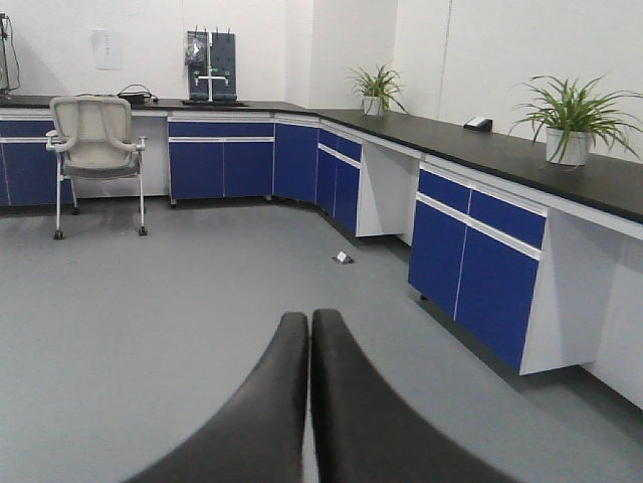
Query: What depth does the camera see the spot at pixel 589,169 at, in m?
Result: around 1.80 metres
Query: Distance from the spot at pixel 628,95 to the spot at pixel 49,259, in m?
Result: around 2.87 metres
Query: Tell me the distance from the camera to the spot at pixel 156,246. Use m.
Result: around 3.00 metres
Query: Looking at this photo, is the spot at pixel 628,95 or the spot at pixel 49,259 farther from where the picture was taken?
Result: the spot at pixel 49,259
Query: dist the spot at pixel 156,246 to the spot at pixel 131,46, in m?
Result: around 1.75 metres
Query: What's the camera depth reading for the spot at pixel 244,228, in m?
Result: around 3.36 metres
